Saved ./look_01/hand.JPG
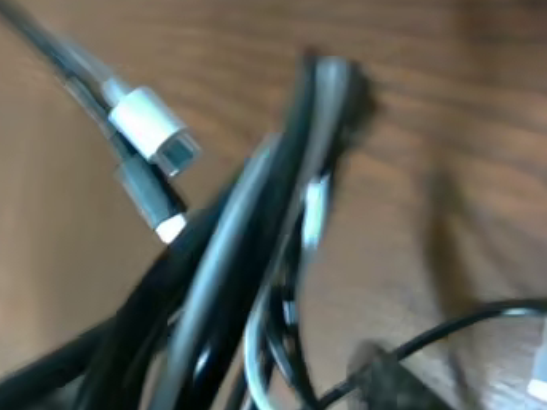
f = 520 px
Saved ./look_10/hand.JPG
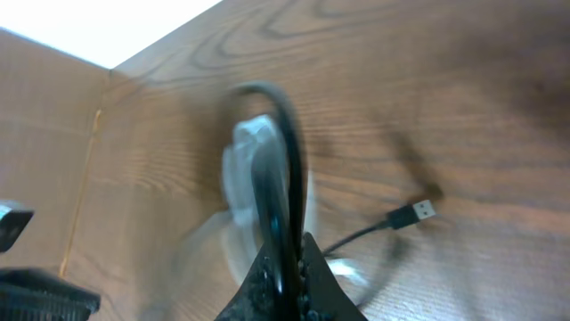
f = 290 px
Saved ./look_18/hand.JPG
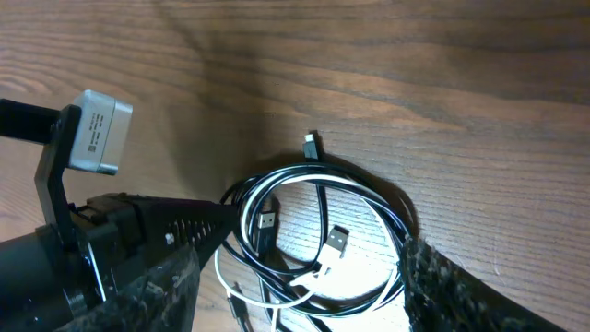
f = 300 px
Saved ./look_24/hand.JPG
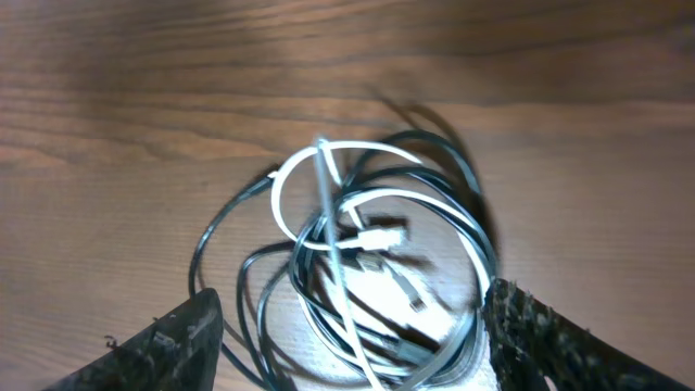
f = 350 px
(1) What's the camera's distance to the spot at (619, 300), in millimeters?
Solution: approximately 179mm
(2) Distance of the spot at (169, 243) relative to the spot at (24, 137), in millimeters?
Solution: approximately 160mm
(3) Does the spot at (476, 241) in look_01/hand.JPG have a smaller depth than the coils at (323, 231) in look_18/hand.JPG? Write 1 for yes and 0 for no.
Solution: 1
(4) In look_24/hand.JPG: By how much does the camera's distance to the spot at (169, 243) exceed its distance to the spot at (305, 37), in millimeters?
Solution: approximately 47mm
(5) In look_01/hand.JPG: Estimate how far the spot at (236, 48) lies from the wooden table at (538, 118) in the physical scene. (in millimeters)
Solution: approximately 159mm
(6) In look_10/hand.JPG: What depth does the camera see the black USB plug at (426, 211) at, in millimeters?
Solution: approximately 232mm
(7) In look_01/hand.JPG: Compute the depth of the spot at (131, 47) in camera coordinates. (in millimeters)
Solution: approximately 359mm
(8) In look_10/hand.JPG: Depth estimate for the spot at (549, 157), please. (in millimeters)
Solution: approximately 189mm
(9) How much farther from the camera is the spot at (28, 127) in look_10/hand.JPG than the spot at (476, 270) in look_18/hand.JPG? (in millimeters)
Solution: 588mm
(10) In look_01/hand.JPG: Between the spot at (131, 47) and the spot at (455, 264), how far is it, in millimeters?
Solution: approximately 269mm
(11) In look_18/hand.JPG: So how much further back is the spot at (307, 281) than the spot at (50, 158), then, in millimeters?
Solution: approximately 79mm
